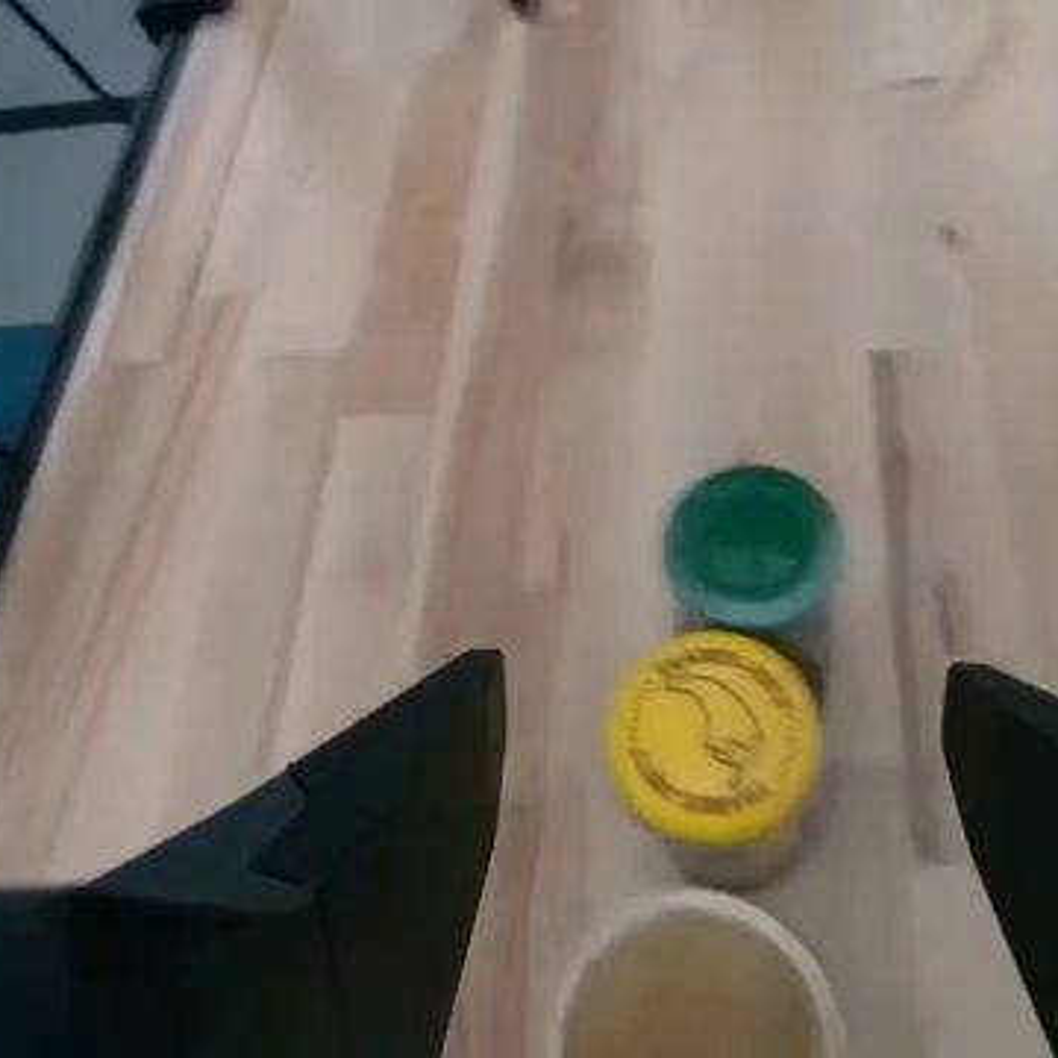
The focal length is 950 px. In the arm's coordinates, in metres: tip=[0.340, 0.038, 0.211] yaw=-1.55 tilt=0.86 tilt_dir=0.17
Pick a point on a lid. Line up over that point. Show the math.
Lid: at (712, 733)
Going straight down, the gripper lands at: (790, 917)
Offset right in the image ≈ -0.011 m
Offset up in the image ≈ 0.026 m
Image right, in the arm's axes = (cos(yaw), sin(yaw)) = (cos(-1.55), sin(-1.55)) = (0.021, -1.000)
Image up, in the arm's axes = (-sin(yaw), cos(yaw)) = (1.000, 0.021)
Move = offset right × image right + offset up × image up = -0.011 × (0.021, -1.000) + 0.026 × (1.000, 0.021) = (0.026, 0.012) m
New position = tip + move = (0.340, 0.038) + (0.026, 0.012) = (0.366, 0.050) m
Distance to move = √(0.026² + 0.012²) = 0.029 m
Lined up before the move (within 0.02 m)? 0.029 ≥ 0.02, so no
